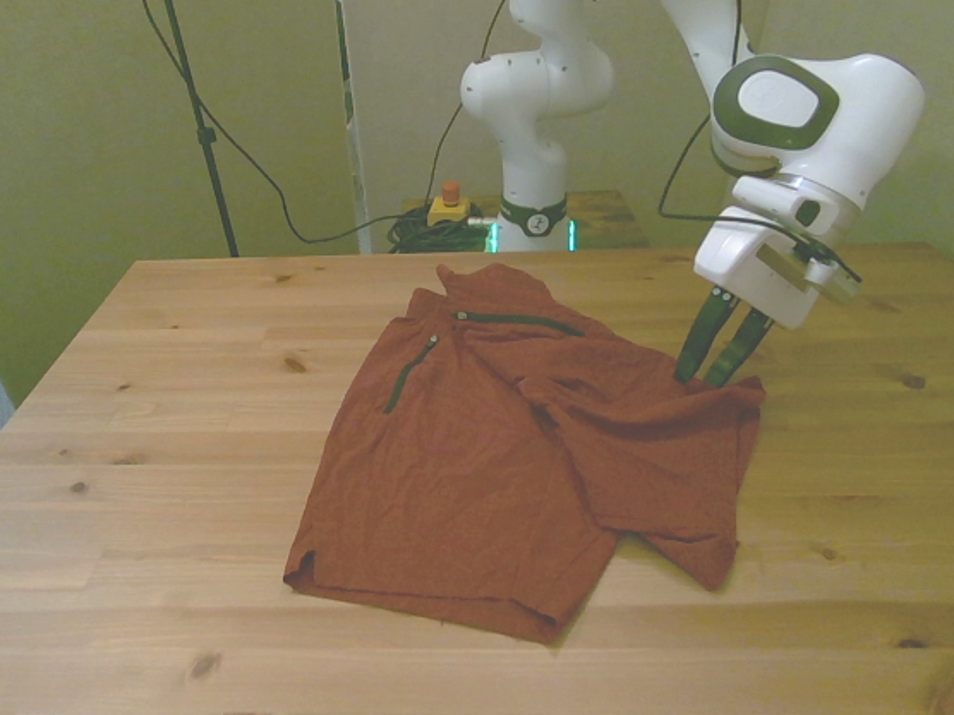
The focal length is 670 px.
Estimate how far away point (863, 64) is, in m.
0.61
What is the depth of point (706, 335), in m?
0.65
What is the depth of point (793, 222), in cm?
59.7
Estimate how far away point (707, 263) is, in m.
0.61
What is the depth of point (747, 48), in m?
0.75
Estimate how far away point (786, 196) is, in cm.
59.1
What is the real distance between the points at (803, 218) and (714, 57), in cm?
26.0
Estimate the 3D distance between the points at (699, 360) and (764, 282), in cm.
9.7
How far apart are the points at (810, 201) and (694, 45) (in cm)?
27.2
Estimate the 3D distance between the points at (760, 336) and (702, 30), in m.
0.35
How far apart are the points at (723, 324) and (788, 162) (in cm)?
16.8
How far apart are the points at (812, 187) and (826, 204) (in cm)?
2.3
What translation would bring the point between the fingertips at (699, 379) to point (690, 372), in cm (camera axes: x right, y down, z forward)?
-2.2, -1.1, -3.5
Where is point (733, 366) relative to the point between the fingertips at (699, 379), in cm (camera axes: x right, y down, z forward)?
4.0, -1.3, 1.0
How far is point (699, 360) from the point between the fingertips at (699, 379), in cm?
4.7
